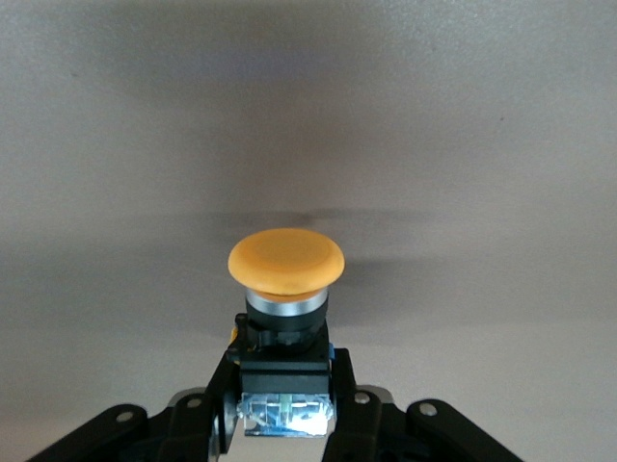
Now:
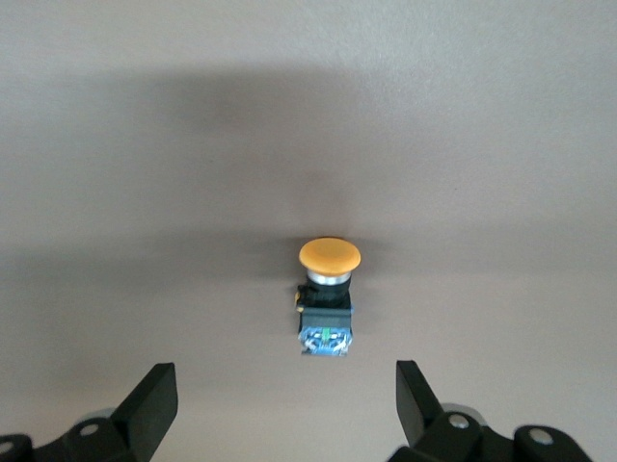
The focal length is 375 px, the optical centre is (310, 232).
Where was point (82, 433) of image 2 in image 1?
on the gripper
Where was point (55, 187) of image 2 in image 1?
out of view
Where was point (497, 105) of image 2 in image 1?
out of view
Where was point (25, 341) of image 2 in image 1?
out of view
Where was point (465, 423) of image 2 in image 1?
on the gripper
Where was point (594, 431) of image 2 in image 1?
out of view
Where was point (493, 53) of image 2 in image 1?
out of view
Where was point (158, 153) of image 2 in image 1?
out of view
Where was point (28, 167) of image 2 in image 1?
out of view
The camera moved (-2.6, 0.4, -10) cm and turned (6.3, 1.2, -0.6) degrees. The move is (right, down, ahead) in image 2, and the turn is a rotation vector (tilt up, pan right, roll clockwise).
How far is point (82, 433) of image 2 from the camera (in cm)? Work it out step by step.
In image 1: it moves with the camera, so can't triangulate
Depth by eye ≈ 10.1 cm
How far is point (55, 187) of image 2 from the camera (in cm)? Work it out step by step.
In image 1: out of view, so can't triangulate
Depth by eye ≈ 24.5 cm
